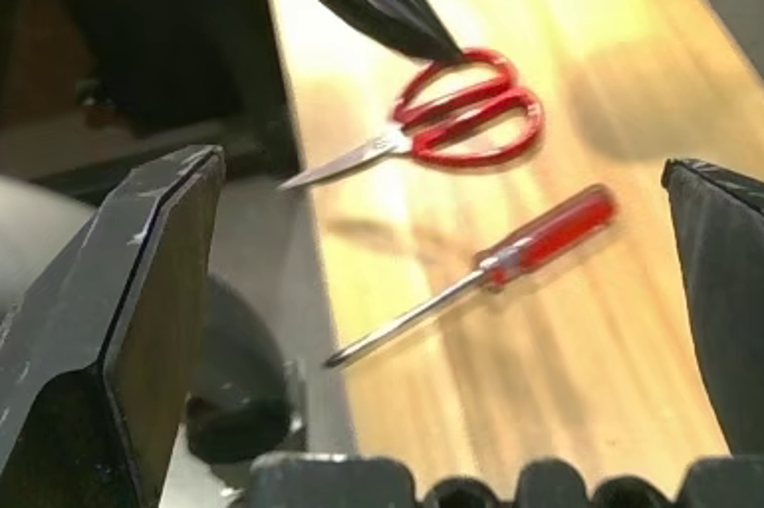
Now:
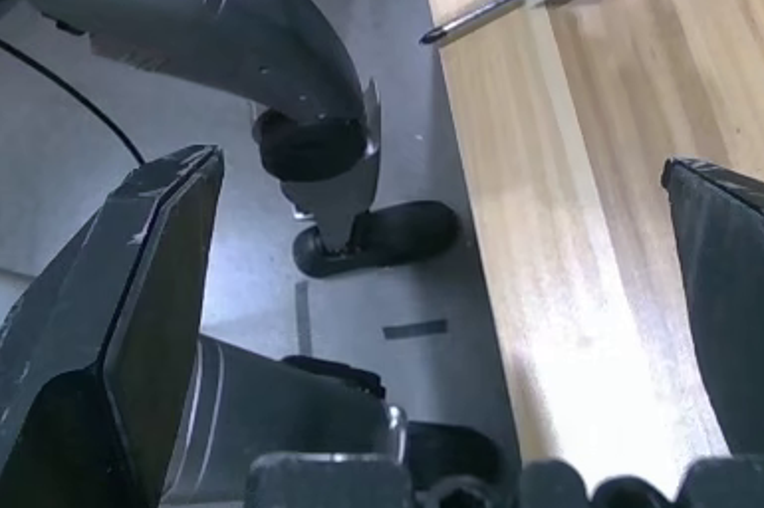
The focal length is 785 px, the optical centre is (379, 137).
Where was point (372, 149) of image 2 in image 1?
[297, 424]
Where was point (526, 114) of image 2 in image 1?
[422, 433]
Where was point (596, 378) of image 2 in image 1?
out of view
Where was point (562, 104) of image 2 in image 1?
[454, 422]
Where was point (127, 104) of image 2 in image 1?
hidden
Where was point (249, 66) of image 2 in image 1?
hidden
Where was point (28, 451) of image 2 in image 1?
on the gripper
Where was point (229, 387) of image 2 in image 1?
out of view
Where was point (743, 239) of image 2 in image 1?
on the gripper
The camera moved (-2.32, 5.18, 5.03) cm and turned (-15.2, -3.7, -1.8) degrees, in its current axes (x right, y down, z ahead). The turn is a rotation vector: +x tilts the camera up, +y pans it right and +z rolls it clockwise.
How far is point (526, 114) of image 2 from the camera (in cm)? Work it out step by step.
In image 1: (422, 433)
Lens distortion: small
Corrected for the turn = (422, 433) rotated by (15.2, 3.7, 1.8) degrees = (464, 215)
Shift in y = 215 - 114 = 101 px
Pixels from centre = 215 - 137 = 78 px
Depth = (focal length * move down - pixels from centre * move ahead) / shift = (785 * 5.18 - 78 * 5.03) / 101 = (4066.3 - 392.34) / 101 = 3673.96 / 101 = 36.4 cm
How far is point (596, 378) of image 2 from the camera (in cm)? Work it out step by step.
In image 1: out of view, so can't triangulate
Depth: about 31.4 cm
